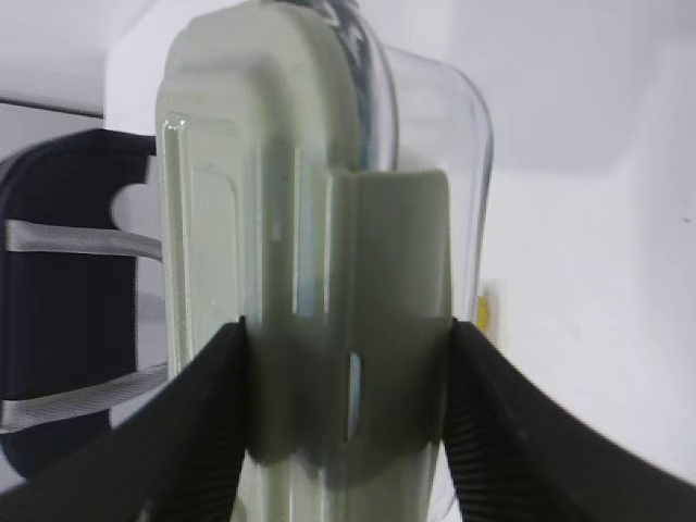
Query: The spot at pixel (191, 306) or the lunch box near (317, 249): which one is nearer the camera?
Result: The lunch box near (317, 249)
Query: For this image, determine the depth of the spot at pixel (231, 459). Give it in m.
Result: 0.094 m
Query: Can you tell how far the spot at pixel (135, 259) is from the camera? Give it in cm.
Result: 38.7 cm
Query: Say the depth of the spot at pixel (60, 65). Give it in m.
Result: 1.030 m
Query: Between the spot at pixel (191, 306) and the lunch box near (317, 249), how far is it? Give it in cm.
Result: 5.8 cm
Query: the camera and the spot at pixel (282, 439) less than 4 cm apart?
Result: No
